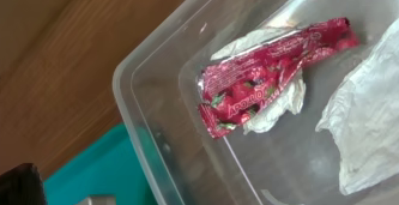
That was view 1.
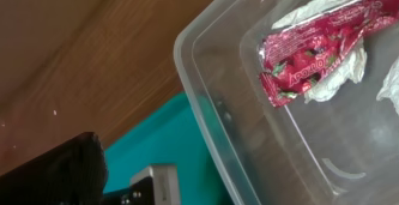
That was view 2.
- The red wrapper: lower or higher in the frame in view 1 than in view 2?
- Lower
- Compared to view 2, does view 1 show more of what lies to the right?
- Yes
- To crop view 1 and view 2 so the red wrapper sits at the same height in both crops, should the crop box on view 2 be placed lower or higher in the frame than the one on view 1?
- Higher
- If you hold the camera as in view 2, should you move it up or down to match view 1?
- Up
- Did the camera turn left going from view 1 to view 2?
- Yes
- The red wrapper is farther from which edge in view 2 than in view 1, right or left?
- Left
